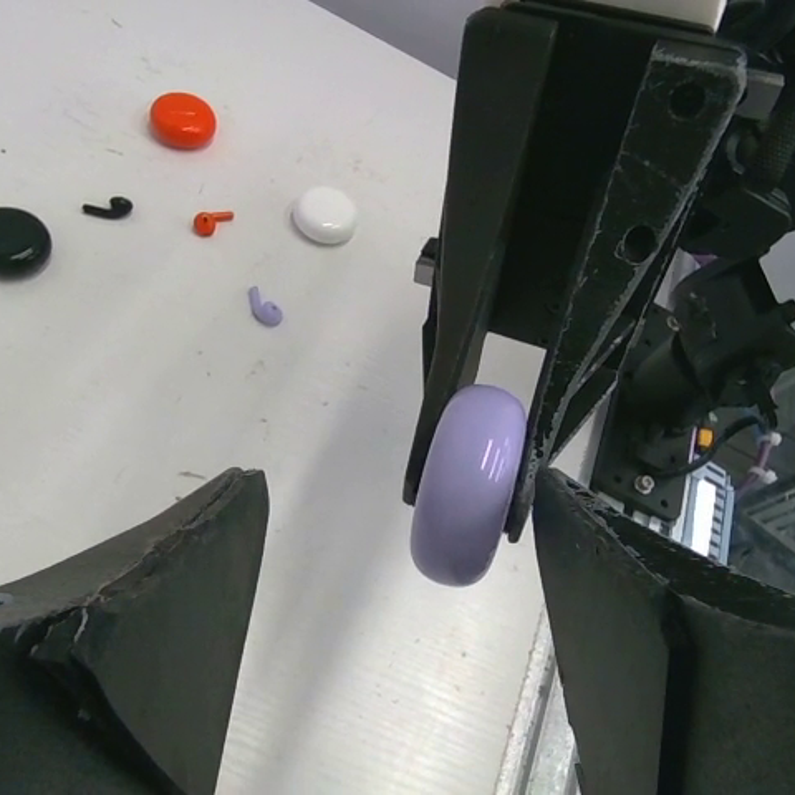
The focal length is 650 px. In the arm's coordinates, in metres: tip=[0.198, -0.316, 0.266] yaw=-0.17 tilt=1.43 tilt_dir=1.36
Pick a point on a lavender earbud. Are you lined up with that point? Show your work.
Lavender earbud: pixel (265, 305)
Spot straight below the gripper: (271, 662)
Offset right in the picture ≈ -0.031 m
Offset up in the picture ≈ 0.226 m
Picture right, in the arm's axes = (cos(yaw), sin(yaw)) = (cos(-0.17), sin(-0.17)) = (0.986, -0.169)
Picture up, in the arm's axes = (-sin(yaw), cos(yaw)) = (0.169, 0.986)
Move = offset right * picture right + offset up * picture up = -0.031 * (0.986, -0.169) + 0.226 * (0.169, 0.986) = (0.008, 0.228) m
Target = tip + move = (0.198, -0.316) + (0.008, 0.228) = (0.206, -0.088) m
Distance to move = sqrt(0.008^2 + 0.228^2) = 0.228 m
Lined up (within 0.02 m)? 0.228 >= 0.02, so no
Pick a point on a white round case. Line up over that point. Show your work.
White round case: pixel (325, 214)
Spot straight below the gripper: (271, 662)
Offset right in the picture ≈ 0.003 m
Offset up in the picture ≈ 0.316 m
Picture right, in the arm's axes = (cos(yaw), sin(yaw)) = (cos(-0.17), sin(-0.17)) = (0.986, -0.169)
Picture up, in the arm's axes = (-sin(yaw), cos(yaw)) = (0.169, 0.986)
Move = offset right * picture right + offset up * picture up = 0.003 * (0.986, -0.169) + 0.316 * (0.169, 0.986) = (0.056, 0.311) m
Target = tip + move = (0.198, -0.316) + (0.056, 0.311) = (0.254, -0.005) m
Distance to move = sqrt(0.056^2 + 0.311^2) = 0.316 m
Lined up before moving (within 0.02 m)? 0.316 >= 0.02, so no
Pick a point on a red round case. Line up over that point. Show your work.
Red round case: pixel (183, 116)
Spot straight below the gripper: (271, 662)
Offset right in the picture ≈ -0.113 m
Offset up in the picture ≈ 0.377 m
Picture right, in the arm's axes = (cos(yaw), sin(yaw)) = (cos(-0.17), sin(-0.17)) = (0.986, -0.169)
Picture up, in the arm's axes = (-sin(yaw), cos(yaw)) = (0.169, 0.986)
Move = offset right * picture right + offset up * picture up = -0.113 * (0.986, -0.169) + 0.377 * (0.169, 0.986) = (-0.048, 0.391) m
Target = tip + move = (0.198, -0.316) + (-0.048, 0.391) = (0.150, 0.075) m
Distance to move = sqrt((-0.048)^2 + 0.391^2) = 0.394 m
Lined up before moving (within 0.02 m)? 0.394 >= 0.02, so no
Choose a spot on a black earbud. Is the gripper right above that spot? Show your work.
Black earbud: pixel (115, 211)
Spot straight below the gripper: (271, 662)
Offset right in the picture ≈ -0.143 m
Offset up in the picture ≈ 0.284 m
Picture right, in the arm's axes = (cos(yaw), sin(yaw)) = (cos(-0.17), sin(-0.17)) = (0.986, -0.169)
Picture up, in the arm's axes = (-sin(yaw), cos(yaw)) = (0.169, 0.986)
Move = offset right * picture right + offset up * picture up = -0.143 * (0.986, -0.169) + 0.284 * (0.169, 0.986) = (-0.093, 0.304) m
Target = tip + move = (0.198, -0.316) + (-0.093, 0.304) = (0.105, -0.012) m
Distance to move = sqrt((-0.093)^2 + 0.304^2) = 0.318 m
Lined up (within 0.02 m)? 0.318 >= 0.02, so no
